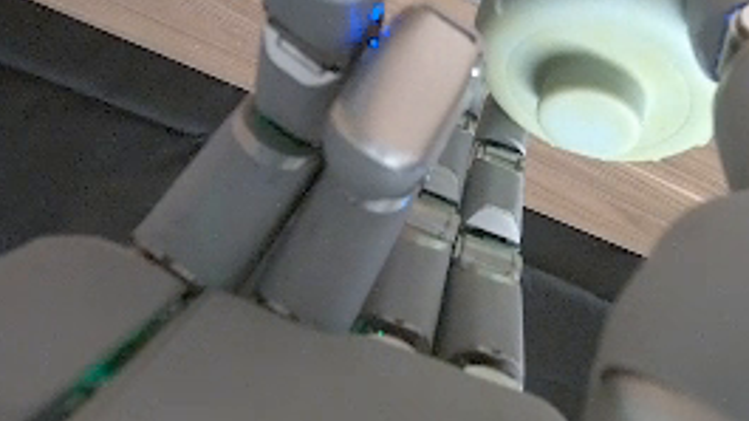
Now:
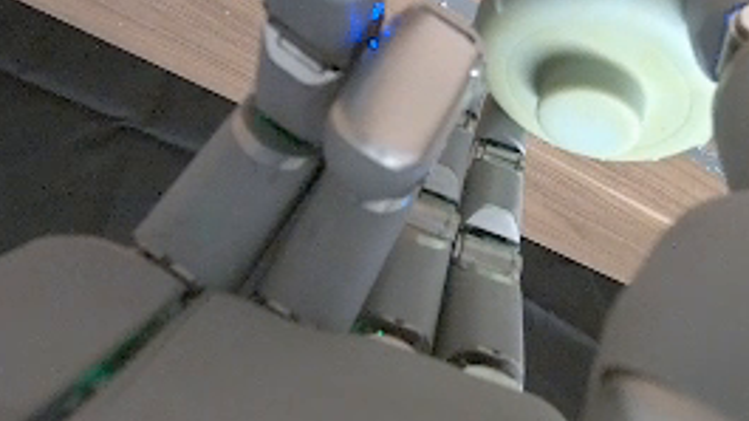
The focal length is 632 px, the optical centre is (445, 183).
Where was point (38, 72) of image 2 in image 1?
[124, 96]
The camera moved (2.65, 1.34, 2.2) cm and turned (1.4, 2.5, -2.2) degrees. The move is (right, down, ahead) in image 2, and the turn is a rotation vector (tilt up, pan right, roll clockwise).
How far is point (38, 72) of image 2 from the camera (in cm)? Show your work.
In image 1: (124, 96)
Lens distortion: small, but non-square pixels can throw off triangulation
Depth: about 45.2 cm
